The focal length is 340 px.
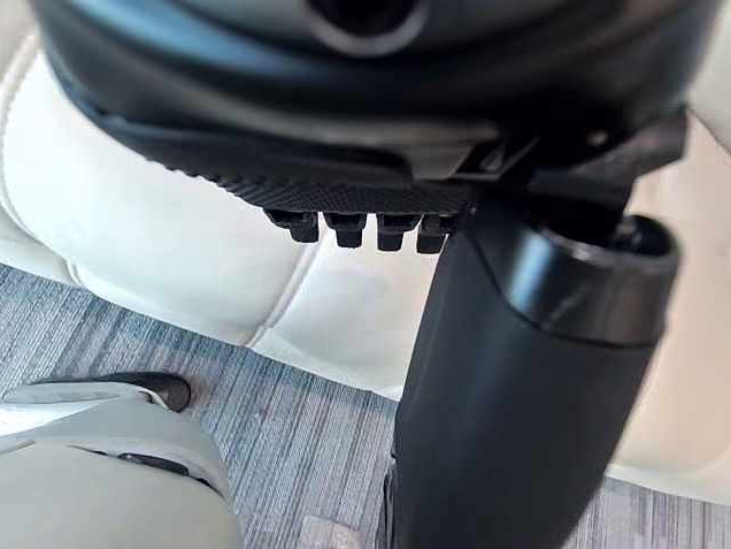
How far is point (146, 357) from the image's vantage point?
540 mm

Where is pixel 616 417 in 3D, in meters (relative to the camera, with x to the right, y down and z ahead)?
(0.035, 0.020, 0.045)

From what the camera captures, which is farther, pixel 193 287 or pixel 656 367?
pixel 656 367

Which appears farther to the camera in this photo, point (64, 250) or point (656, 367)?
point (656, 367)

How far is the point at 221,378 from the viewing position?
0.565 m

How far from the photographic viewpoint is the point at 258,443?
0.562m

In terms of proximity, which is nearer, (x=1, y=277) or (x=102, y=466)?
(x=102, y=466)

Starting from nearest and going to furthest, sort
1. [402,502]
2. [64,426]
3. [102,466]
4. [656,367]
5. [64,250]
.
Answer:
[402,502] → [102,466] → [64,426] → [64,250] → [656,367]

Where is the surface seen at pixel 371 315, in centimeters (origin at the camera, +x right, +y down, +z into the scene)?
(0.5, 3.4, 27.5)

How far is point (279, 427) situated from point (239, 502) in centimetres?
12.2

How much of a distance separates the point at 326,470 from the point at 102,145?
0.575 m

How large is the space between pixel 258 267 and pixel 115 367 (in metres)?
0.434

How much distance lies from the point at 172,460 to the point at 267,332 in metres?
0.119

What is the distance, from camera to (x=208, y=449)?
26.7 centimetres

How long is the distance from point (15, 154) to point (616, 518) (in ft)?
4.063

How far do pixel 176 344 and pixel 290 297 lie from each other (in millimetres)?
392

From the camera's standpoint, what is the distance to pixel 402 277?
0.264 meters

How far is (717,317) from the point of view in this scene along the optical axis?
42.1cm

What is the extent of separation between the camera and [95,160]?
211 millimetres

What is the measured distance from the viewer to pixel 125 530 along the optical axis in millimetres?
143

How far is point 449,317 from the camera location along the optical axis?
0.187ft

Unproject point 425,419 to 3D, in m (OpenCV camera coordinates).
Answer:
(0.011, 0.027, 0.061)

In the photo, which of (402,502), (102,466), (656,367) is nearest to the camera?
(402,502)
